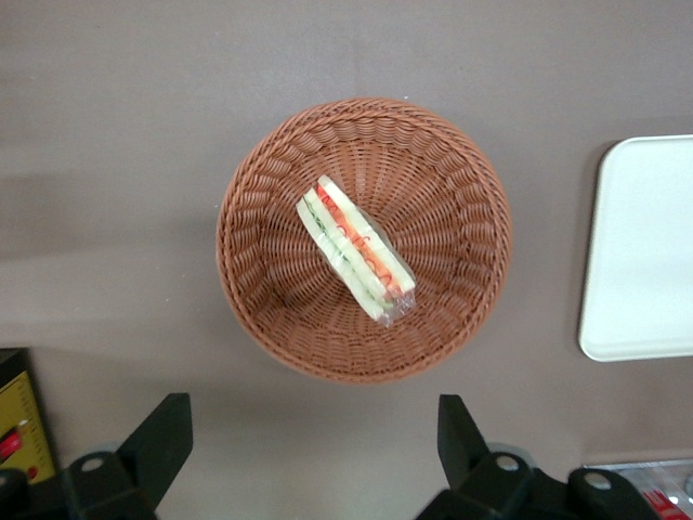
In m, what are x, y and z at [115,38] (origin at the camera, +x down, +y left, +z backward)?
(-0.219, 0.226, -0.402)

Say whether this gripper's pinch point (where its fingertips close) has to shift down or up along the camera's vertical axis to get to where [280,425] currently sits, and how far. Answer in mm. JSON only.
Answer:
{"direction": "down", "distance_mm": 152}

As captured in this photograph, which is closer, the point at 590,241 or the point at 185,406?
the point at 185,406

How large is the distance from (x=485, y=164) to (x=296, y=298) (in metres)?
0.24

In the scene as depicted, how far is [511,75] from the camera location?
42.7 cm

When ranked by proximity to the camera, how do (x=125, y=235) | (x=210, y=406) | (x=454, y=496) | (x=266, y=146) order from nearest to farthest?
(x=454, y=496)
(x=266, y=146)
(x=125, y=235)
(x=210, y=406)

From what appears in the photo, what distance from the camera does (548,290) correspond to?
0.50 metres

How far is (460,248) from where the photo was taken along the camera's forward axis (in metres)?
0.46

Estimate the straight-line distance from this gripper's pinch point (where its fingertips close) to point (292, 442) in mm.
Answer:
424

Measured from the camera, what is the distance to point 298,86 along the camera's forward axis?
16.59 inches

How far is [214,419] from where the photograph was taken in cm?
52.9

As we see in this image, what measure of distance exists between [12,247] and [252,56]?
333 mm

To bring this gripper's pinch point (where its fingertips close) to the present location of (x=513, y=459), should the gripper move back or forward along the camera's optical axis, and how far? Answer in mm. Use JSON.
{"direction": "back", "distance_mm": 60}

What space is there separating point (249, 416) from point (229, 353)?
0.09 meters

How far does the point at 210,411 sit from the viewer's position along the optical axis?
20.69 inches

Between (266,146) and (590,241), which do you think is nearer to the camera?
(266,146)

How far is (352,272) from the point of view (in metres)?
0.37

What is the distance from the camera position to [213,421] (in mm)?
530

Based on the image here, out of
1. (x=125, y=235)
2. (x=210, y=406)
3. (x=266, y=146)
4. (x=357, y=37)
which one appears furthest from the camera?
(x=210, y=406)

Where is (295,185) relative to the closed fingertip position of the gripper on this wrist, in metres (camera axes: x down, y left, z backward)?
(-0.135, 0.044, -0.272)

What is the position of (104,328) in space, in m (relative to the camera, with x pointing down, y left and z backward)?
(0.074, 0.286, -0.488)

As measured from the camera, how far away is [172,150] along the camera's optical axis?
434 millimetres

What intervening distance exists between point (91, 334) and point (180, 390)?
12.2 centimetres

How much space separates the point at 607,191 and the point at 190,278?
478 mm

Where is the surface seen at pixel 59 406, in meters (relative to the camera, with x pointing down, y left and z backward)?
(0.174, 0.358, -0.515)

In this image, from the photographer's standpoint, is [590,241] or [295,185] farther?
[590,241]

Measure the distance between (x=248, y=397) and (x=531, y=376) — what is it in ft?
1.17
